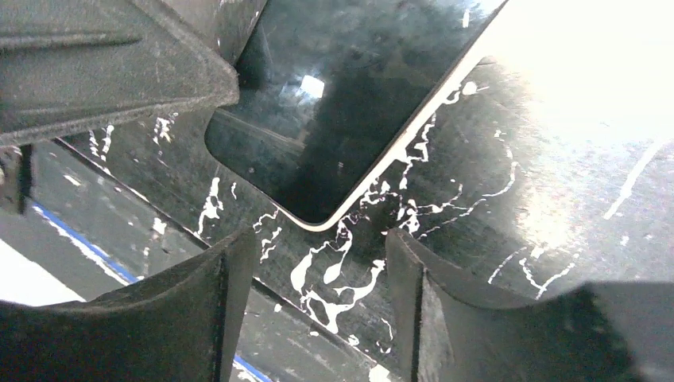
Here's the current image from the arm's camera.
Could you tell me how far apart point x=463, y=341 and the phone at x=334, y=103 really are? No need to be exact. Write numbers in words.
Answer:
one hundred fourteen millimetres
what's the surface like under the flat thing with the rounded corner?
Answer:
black with white marble-like veins
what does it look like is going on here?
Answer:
it looks like the gripper is reaching toward a flat, dark object with rounded corners, maybe to pick it up.
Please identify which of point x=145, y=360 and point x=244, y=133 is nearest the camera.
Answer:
point x=145, y=360
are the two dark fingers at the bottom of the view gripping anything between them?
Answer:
no, they're open with nothing between them.
